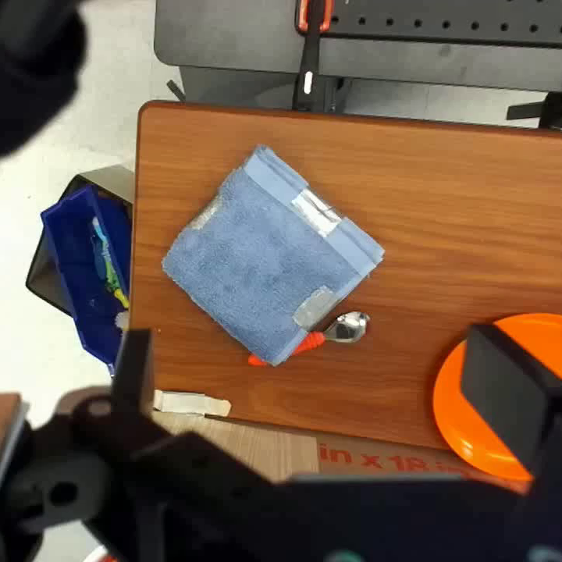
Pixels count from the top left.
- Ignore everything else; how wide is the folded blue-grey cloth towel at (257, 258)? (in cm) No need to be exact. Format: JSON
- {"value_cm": 16}
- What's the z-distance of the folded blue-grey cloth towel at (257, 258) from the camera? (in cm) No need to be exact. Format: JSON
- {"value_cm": 57}
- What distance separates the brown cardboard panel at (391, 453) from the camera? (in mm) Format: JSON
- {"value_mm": 613}
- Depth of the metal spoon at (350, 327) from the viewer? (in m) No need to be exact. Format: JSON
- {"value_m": 0.60}
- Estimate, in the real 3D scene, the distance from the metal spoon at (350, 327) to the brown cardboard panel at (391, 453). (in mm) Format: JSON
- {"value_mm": 146}
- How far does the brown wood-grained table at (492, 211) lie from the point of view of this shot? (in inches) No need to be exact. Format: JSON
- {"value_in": 22}
